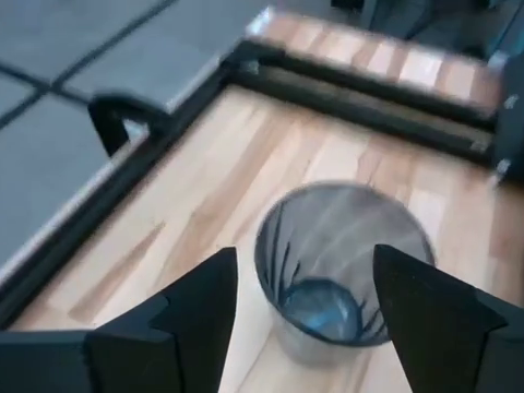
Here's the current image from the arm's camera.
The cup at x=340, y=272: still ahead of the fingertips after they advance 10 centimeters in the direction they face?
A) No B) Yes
B) Yes
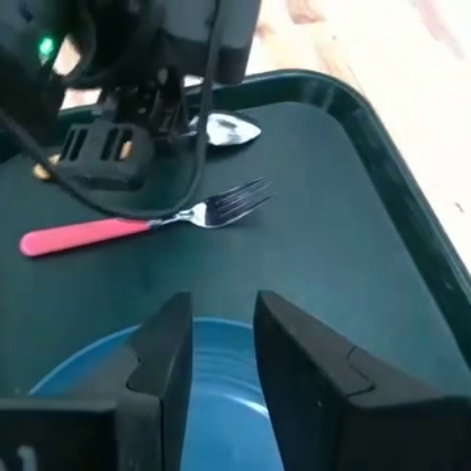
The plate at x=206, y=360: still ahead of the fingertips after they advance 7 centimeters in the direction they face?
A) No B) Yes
B) Yes
